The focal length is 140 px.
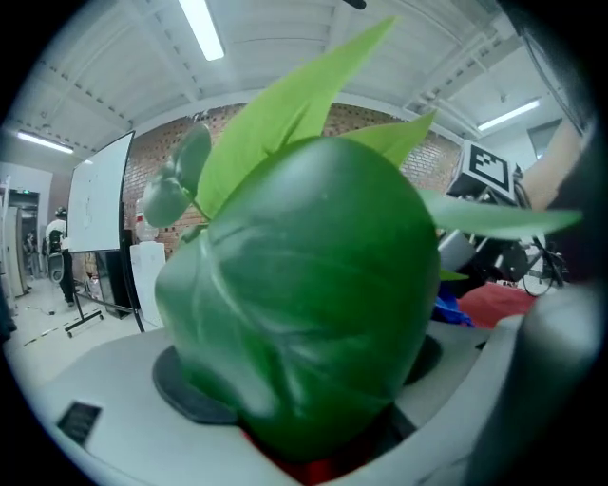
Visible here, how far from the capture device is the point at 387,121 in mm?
1701

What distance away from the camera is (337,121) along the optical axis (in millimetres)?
1606

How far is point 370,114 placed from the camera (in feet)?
5.467

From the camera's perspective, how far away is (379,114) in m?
1.685

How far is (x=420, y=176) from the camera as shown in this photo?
5.902 ft

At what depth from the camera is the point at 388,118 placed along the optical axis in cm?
170.3

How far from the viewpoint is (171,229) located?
142.7cm
